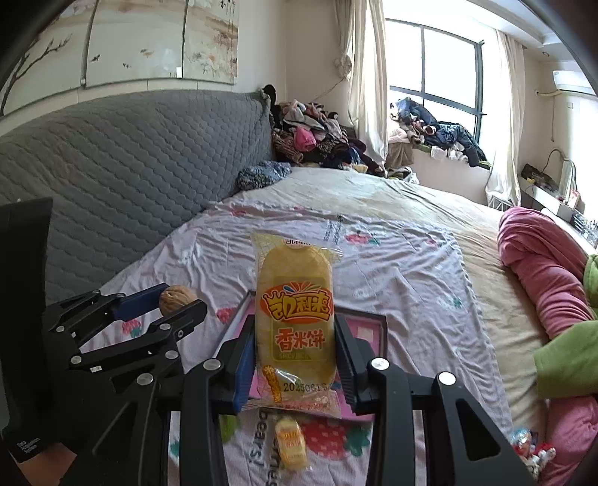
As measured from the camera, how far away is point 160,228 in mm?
761

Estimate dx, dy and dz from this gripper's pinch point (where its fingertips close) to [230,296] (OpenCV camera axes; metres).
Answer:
(-0.158, 0.046, 0.396)

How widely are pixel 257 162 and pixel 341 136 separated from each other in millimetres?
859

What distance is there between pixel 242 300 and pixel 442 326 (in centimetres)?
45.3

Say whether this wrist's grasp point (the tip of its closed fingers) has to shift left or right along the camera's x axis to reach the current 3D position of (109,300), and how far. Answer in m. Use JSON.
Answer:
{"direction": "left", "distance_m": 0.143}

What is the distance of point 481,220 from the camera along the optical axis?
37.07 inches

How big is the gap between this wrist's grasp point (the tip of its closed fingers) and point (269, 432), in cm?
28.3

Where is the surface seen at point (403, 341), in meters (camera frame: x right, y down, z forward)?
(0.219, 0.164, 0.414)

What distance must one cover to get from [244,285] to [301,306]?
46.0cm

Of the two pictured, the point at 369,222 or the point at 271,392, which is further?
the point at 369,222

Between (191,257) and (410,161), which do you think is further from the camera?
(410,161)

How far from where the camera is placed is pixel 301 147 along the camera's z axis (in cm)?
154.4

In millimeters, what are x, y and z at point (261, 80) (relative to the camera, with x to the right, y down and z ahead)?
(-318, -1642, 1595)

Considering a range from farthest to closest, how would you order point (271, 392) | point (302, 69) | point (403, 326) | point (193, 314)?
point (302, 69)
point (403, 326)
point (193, 314)
point (271, 392)

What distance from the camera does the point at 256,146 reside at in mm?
1346

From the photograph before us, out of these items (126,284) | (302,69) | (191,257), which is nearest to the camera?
(126,284)

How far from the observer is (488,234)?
809 mm

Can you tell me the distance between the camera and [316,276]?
0.12 meters

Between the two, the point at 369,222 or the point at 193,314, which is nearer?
the point at 193,314

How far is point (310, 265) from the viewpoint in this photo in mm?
117

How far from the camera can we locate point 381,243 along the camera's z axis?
70.7cm

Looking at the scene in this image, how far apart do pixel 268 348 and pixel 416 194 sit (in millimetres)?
1339

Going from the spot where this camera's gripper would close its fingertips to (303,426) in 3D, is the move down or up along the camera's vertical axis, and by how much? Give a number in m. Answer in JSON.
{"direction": "down", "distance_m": 0.223}

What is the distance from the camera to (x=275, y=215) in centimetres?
84.6

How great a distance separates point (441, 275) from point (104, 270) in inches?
40.30

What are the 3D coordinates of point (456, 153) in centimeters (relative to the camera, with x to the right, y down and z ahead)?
(182.4, -123.3, 194.4)

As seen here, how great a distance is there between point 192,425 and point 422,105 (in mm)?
3498
